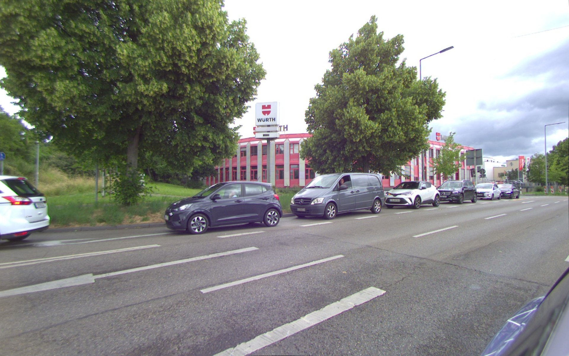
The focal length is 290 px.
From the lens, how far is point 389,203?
16.5 metres

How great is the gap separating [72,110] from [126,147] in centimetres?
335

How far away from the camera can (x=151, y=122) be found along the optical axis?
1049 cm

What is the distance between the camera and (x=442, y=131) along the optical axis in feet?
161

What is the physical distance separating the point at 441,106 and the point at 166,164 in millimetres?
17023

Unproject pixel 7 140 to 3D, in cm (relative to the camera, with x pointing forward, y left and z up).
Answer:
(2727, 2533, 301)

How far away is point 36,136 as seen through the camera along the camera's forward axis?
1070cm

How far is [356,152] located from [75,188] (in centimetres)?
2332

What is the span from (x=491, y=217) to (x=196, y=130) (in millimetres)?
12058

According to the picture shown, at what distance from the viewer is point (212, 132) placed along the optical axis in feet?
39.6

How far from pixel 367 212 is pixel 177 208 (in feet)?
28.4

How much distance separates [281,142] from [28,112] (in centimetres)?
3185

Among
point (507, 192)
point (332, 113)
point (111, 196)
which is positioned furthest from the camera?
point (507, 192)

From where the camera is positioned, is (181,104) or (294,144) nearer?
(181,104)

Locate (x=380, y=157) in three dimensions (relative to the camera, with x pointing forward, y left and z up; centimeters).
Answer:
(2052, -692, 115)

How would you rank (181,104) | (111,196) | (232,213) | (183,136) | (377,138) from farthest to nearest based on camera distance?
(377,138), (111,196), (183,136), (181,104), (232,213)

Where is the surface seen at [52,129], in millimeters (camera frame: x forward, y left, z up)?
(10811, 8393, 1609)

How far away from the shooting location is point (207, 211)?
8409 mm

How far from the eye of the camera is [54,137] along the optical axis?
1097 cm

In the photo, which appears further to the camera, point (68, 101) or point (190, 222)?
point (68, 101)

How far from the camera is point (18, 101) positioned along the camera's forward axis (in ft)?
36.7

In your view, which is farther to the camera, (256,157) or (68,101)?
(256,157)

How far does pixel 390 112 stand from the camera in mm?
16985
